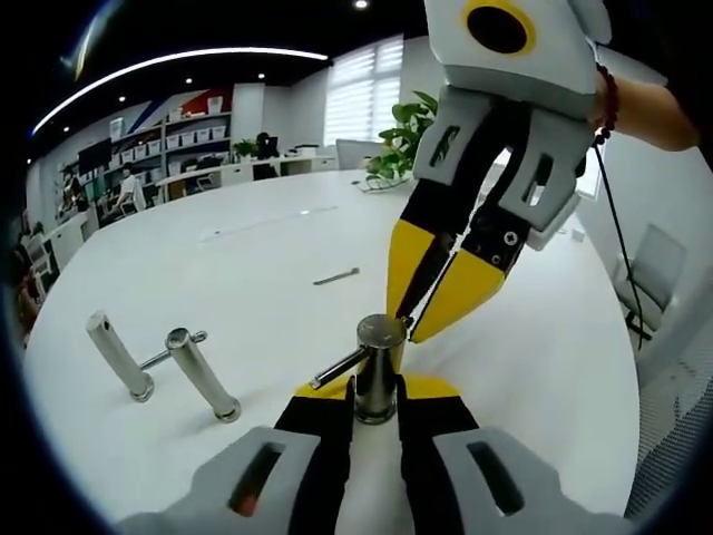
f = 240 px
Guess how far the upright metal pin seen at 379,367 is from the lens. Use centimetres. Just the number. 9.3
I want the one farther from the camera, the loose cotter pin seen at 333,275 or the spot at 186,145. spot at 186,145
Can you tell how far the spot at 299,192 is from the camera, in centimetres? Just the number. 62.4
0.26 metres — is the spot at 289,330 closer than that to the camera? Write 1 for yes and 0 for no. 1
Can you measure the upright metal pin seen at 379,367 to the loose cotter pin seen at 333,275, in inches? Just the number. 6.4
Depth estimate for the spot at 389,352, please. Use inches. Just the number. 3.5
